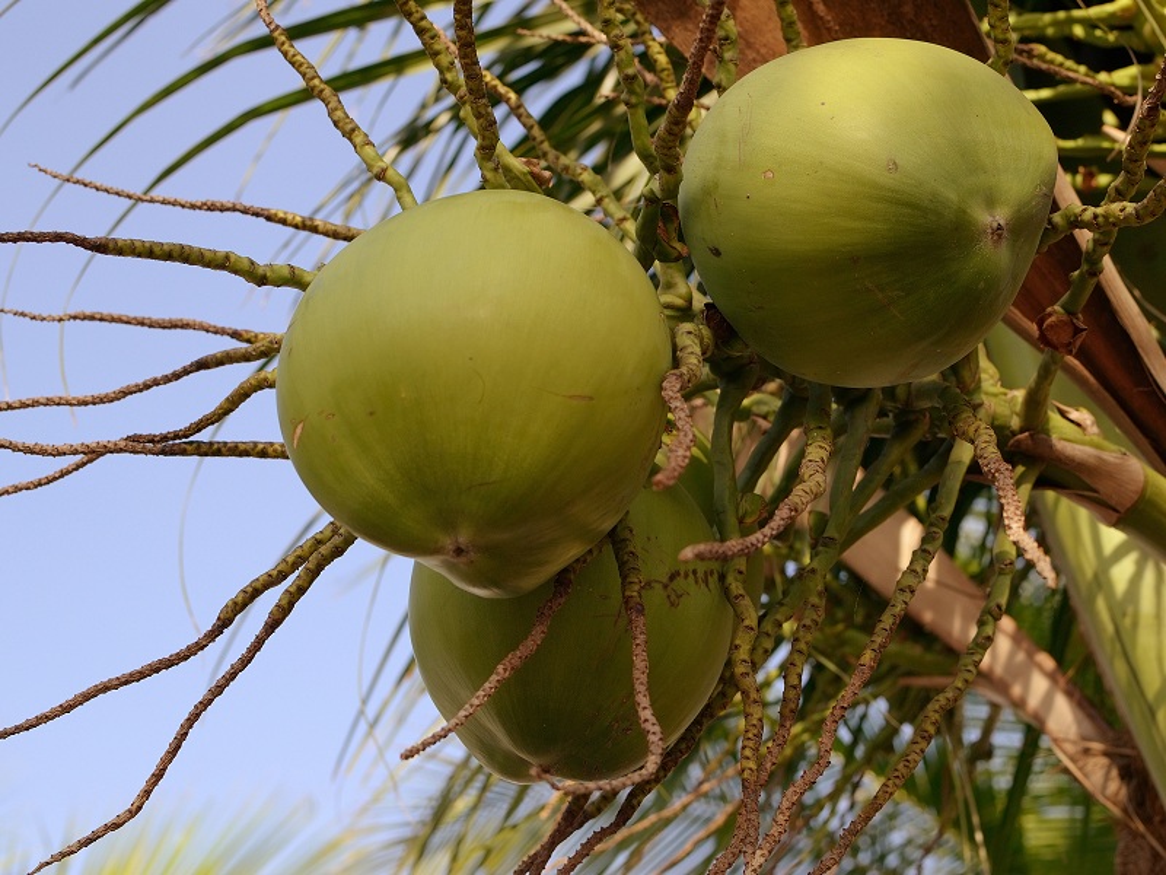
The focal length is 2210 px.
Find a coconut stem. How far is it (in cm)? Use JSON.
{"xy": [639, 670], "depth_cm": 105.9}
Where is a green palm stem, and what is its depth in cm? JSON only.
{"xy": [736, 565], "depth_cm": 118.1}
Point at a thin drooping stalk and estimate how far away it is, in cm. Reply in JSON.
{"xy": [213, 206], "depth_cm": 122.4}
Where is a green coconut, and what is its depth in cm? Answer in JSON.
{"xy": [478, 387], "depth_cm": 103.1}
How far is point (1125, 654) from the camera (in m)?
1.580
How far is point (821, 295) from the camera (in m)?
1.106
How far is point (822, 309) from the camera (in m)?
1.111
